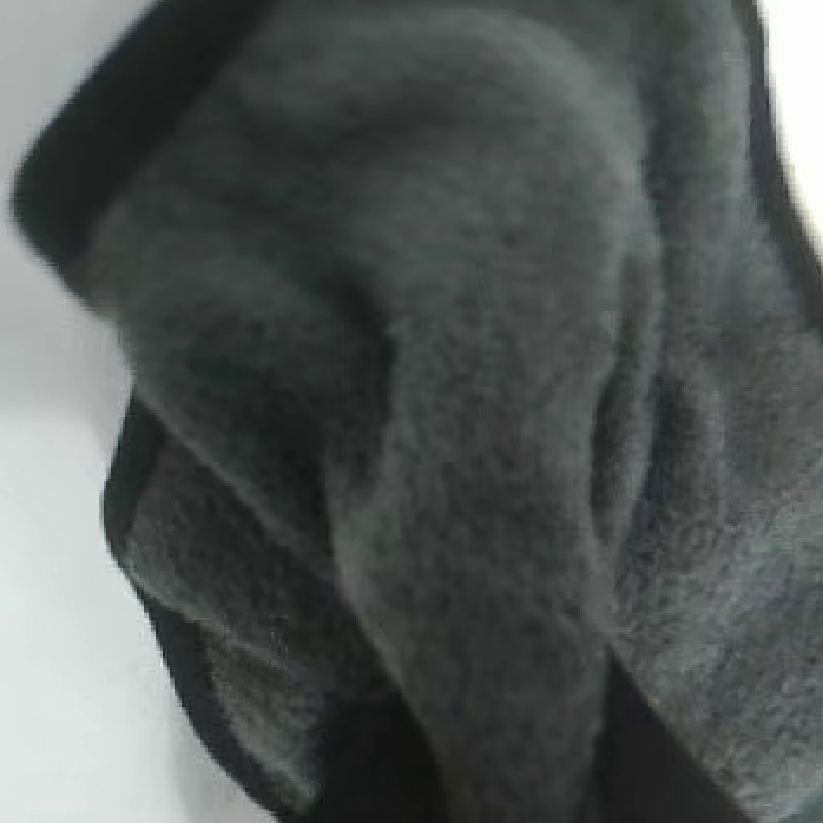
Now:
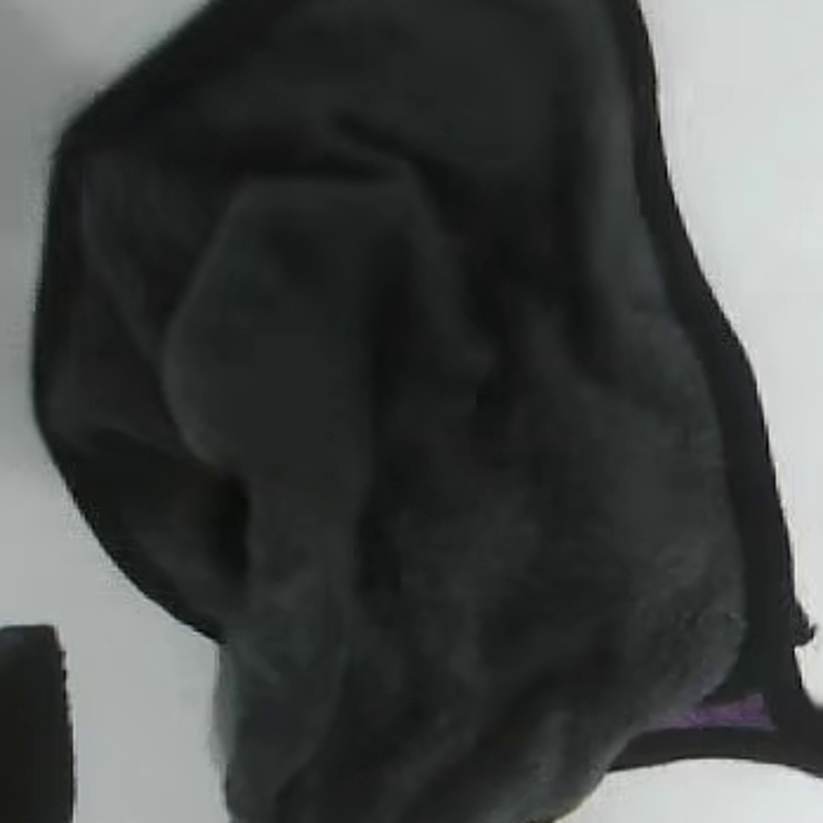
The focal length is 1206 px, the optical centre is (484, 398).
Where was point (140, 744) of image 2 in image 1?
out of view
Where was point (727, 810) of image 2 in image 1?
out of view
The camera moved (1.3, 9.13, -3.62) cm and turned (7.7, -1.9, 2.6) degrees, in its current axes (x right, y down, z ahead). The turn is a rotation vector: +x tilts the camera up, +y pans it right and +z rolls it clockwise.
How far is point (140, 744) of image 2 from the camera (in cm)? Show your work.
Match in image 1: out of view, so can't triangulate
Depth by eye ~ 23.7 cm
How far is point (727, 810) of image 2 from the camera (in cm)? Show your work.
Match in image 1: out of view, so can't triangulate
Depth by eye ~ 23.7 cm
